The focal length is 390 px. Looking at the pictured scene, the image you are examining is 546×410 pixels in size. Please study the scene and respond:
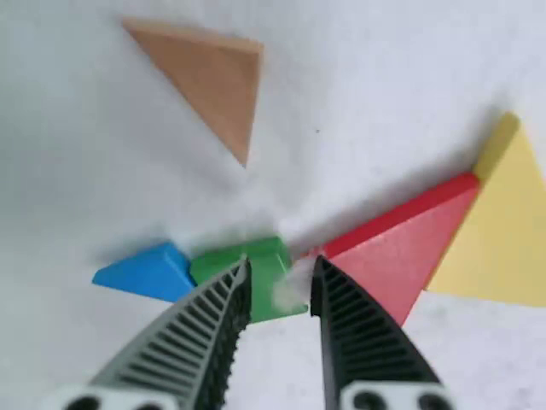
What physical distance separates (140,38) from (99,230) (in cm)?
6.7

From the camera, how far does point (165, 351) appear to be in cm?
9.1

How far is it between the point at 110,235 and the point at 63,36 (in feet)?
0.213

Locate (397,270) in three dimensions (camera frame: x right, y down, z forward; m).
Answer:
(0.046, 0.024, 0.134)

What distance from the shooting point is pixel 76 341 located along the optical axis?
0.575 feet

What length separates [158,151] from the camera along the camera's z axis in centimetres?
11.2

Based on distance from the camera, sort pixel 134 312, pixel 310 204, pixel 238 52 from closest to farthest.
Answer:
pixel 238 52 → pixel 310 204 → pixel 134 312

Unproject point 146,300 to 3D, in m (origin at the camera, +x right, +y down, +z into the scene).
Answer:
(-0.047, 0.040, 0.154)

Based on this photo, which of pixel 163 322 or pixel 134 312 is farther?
pixel 134 312

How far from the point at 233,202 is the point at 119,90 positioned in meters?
0.046

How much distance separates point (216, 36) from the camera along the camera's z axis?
0.311ft

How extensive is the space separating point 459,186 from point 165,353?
94mm

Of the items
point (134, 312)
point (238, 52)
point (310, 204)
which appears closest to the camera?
point (238, 52)

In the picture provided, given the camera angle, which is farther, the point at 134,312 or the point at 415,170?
the point at 134,312

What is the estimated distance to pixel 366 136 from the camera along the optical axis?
10.7 centimetres

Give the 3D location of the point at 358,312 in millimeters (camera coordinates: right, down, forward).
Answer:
(25, 30, 104)

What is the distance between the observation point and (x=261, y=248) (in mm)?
133

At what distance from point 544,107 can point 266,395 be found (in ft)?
0.576

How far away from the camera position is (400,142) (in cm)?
10.8

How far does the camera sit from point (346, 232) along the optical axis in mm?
133

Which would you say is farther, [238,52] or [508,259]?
[508,259]

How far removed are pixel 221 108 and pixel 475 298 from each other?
0.116 meters

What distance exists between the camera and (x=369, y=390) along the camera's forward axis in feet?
0.250
